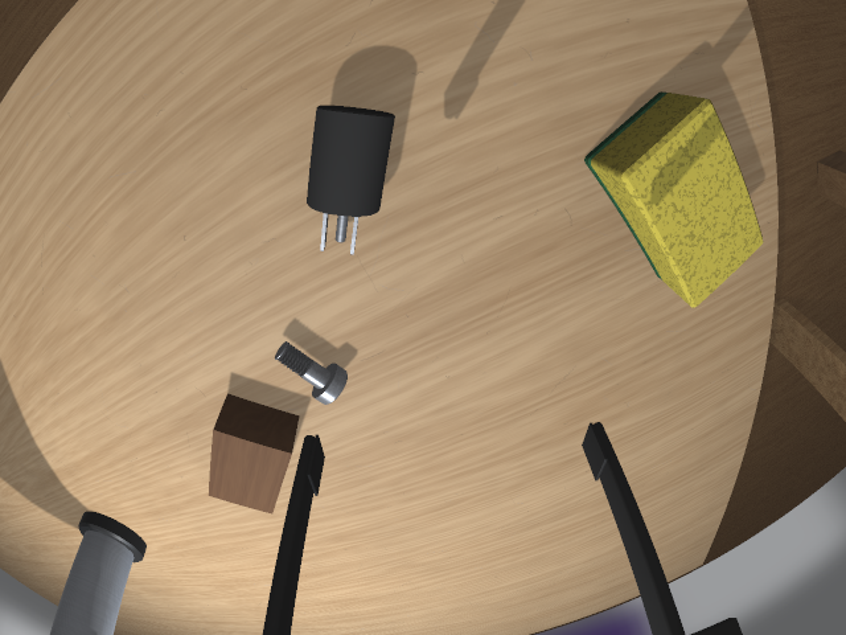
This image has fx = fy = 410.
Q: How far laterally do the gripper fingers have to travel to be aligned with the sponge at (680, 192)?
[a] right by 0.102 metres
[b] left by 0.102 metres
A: [a] right by 0.102 metres
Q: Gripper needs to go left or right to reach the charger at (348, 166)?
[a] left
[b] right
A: [a] left
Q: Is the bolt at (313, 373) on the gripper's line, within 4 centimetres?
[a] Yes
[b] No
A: [b] No
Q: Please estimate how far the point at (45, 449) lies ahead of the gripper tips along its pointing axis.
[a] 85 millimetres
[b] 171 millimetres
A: [a] 85 millimetres
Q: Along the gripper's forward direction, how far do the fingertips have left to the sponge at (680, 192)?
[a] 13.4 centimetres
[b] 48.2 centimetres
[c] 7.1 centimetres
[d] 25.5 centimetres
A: [c] 7.1 centimetres
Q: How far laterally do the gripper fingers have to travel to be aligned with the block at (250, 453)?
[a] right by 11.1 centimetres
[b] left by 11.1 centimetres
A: [b] left by 11.1 centimetres
